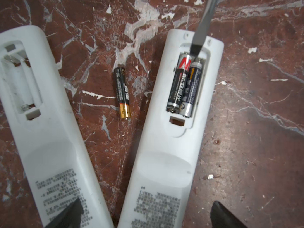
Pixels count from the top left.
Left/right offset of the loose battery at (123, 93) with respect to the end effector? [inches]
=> That's 0.7 in left.
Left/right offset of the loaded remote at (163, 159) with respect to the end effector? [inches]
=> That's 0.6 in right.
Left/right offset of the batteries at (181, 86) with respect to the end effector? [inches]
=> That's 1.2 in right.
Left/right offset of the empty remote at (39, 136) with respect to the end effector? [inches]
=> That's 3.3 in left.
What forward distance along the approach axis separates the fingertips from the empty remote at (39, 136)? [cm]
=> 4.0 cm from the fingertips.
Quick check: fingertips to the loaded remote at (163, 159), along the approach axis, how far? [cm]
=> 3.0 cm along the approach axis.
